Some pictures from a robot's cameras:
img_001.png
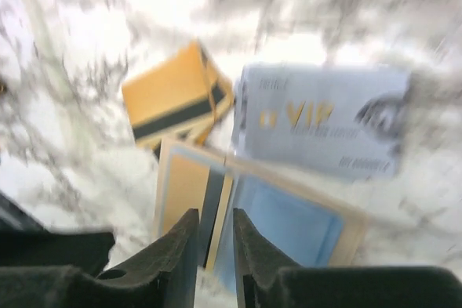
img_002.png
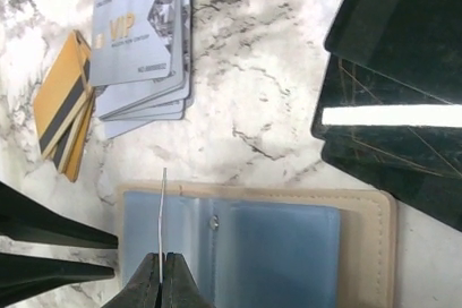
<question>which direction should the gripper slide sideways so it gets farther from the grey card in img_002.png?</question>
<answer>Right</answer>
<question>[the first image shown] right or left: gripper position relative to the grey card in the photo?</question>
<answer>Left</answer>
